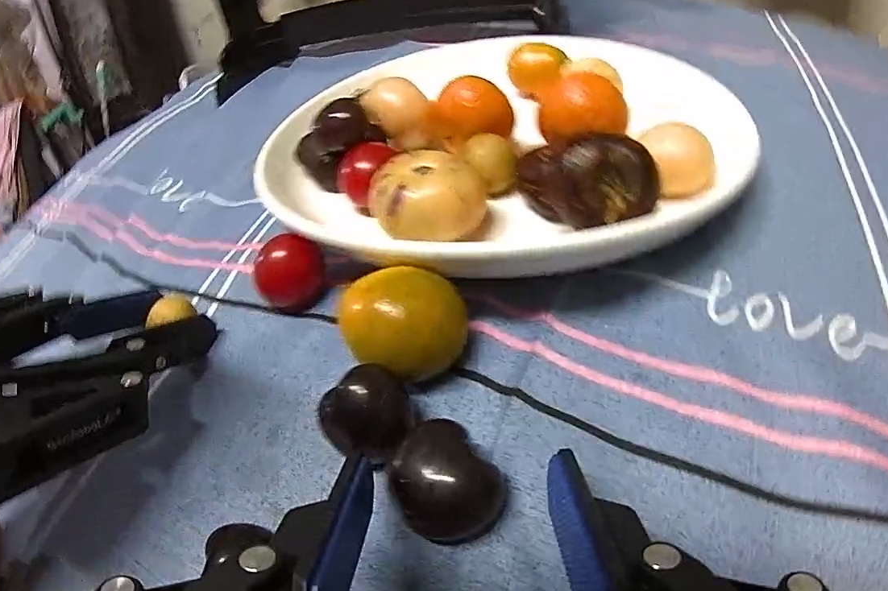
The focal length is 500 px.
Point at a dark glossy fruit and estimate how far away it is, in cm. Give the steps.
Location: (367, 414)
Edges: (336, 448), (401, 382)
Size in pixels = √((401 − 336)² + (448 − 382)²) = 93 px
Physical size ≈ 2.8 cm
Depth = focal length × physical size / size in pixels = 500 × 2.8 / 93 = 15.1 cm
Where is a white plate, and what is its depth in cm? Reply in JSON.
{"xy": [662, 90], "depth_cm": 25.5}
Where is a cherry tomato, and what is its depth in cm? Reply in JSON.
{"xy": [291, 264], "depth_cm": 18.9}
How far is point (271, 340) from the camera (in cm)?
19.2
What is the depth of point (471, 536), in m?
0.129
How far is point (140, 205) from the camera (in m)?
0.301
